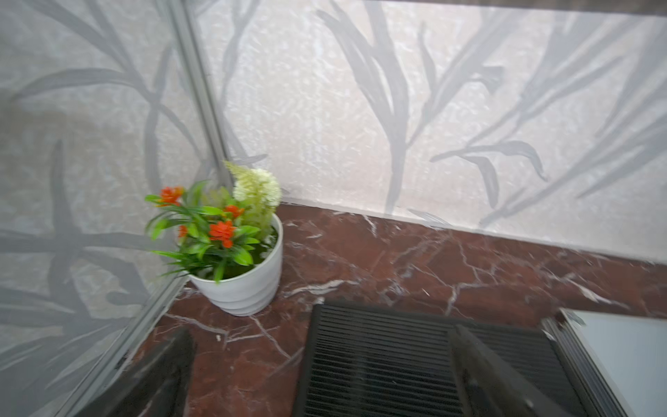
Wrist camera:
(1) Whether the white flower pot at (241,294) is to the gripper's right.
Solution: Nope.
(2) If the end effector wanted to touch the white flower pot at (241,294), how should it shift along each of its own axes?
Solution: 11.0 cm left; 13.0 cm down; 14.9 cm forward.
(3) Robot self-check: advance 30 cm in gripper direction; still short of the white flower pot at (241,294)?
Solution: Nope.
